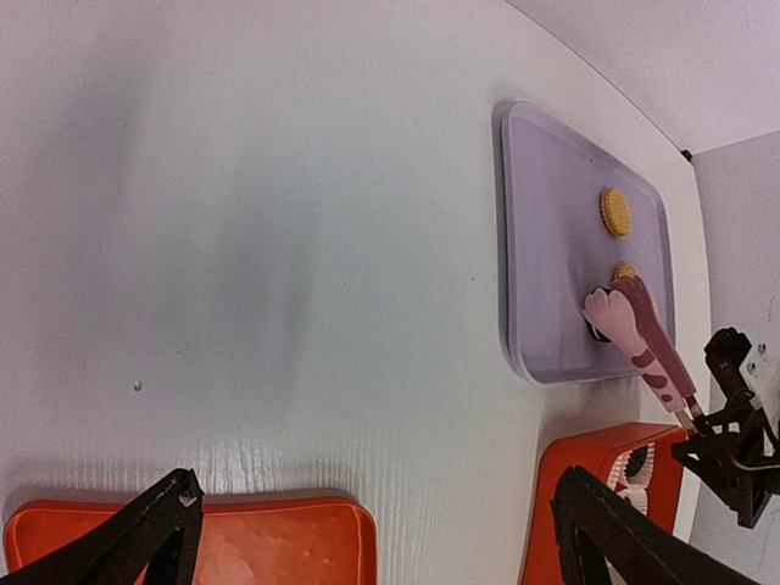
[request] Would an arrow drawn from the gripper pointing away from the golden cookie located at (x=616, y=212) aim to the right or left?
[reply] left
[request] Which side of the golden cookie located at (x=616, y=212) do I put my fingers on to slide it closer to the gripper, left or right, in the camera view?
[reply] right
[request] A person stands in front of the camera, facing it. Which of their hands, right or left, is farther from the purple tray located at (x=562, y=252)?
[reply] right
